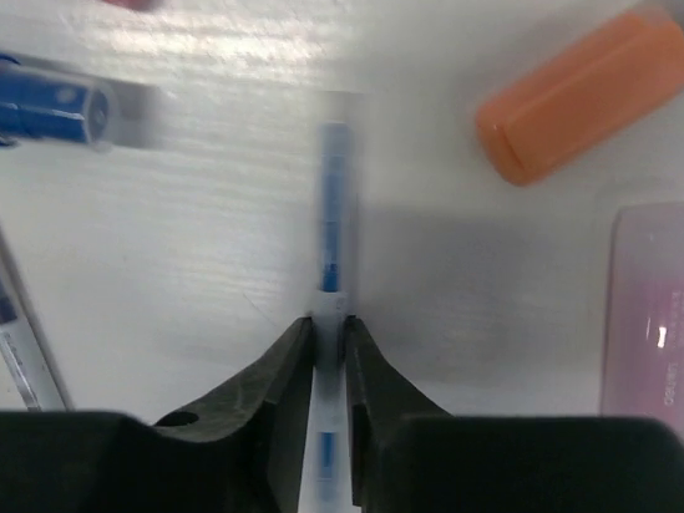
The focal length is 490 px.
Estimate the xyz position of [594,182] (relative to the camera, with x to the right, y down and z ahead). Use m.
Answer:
(0.067, -0.020, 0.129)

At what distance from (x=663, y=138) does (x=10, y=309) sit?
7.60 inches

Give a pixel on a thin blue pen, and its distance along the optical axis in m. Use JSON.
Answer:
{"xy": [334, 198], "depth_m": 0.136}

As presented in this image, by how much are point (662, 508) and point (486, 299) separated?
0.115 metres

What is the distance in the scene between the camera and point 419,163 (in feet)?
0.430

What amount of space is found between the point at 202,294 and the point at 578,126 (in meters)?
0.111

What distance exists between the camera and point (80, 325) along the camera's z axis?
6.07 inches

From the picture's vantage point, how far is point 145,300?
0.491ft

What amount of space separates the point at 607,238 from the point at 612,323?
2.5cm

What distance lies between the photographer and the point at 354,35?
122 millimetres

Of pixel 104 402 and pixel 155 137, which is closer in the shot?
pixel 155 137

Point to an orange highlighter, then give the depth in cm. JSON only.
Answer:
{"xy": [586, 92], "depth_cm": 10.8}

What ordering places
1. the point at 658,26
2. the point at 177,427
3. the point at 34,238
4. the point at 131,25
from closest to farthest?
the point at 177,427 < the point at 658,26 < the point at 131,25 < the point at 34,238

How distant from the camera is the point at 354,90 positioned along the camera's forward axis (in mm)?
126

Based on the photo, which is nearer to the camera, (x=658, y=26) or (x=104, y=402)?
(x=658, y=26)

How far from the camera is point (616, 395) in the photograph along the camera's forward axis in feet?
0.473

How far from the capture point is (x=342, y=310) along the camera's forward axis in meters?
0.145

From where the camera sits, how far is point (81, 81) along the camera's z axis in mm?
115

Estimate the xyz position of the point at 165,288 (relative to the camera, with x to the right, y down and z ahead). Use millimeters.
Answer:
(-53, 10, 148)
